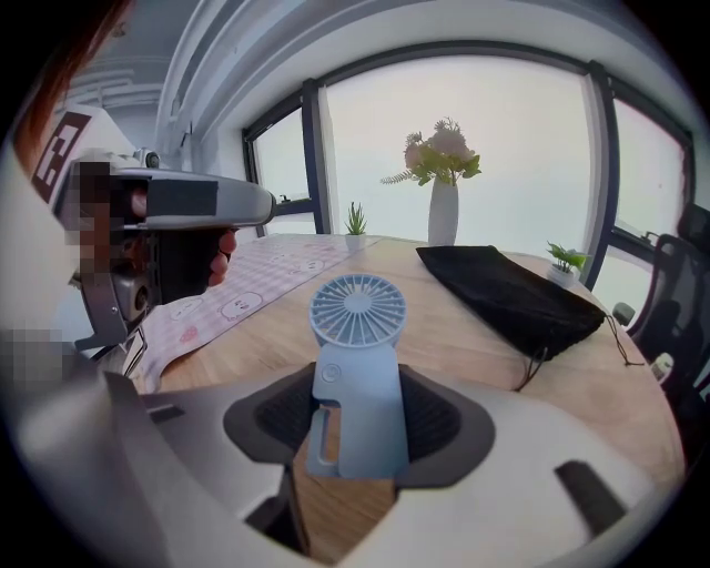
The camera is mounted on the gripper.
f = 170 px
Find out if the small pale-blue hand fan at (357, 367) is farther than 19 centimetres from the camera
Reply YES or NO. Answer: NO
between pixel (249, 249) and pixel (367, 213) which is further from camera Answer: pixel (367, 213)
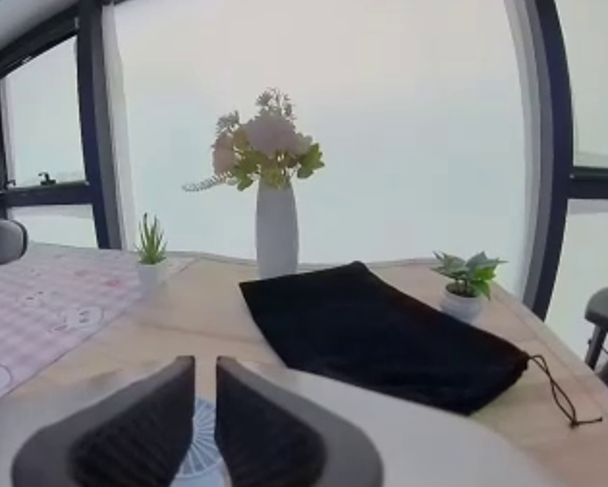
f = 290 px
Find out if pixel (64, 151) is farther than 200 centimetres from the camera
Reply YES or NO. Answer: NO
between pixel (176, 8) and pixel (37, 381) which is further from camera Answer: pixel (176, 8)
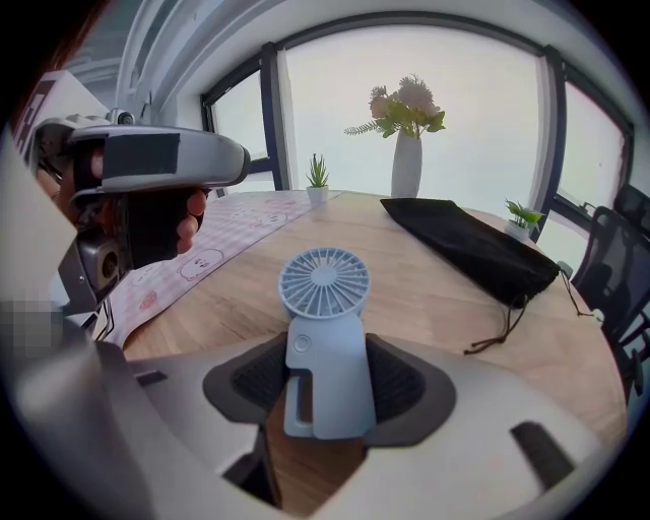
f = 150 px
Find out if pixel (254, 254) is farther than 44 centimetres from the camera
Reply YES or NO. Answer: NO
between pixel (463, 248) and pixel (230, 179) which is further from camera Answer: pixel (463, 248)
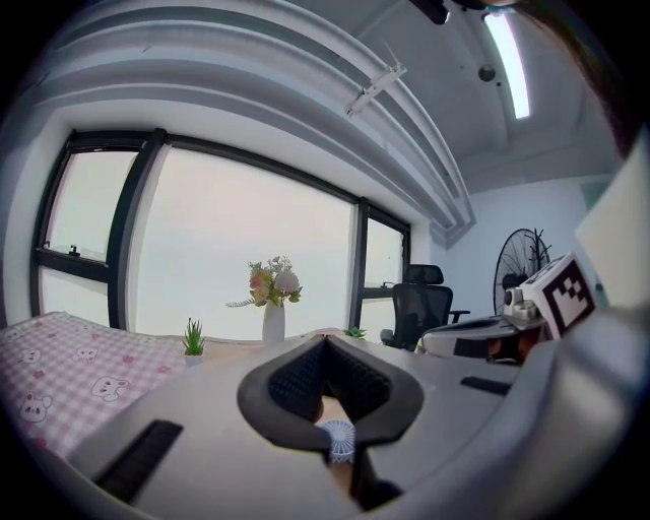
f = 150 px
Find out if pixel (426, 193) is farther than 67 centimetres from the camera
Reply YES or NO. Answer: YES
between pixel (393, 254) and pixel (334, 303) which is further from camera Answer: pixel (393, 254)
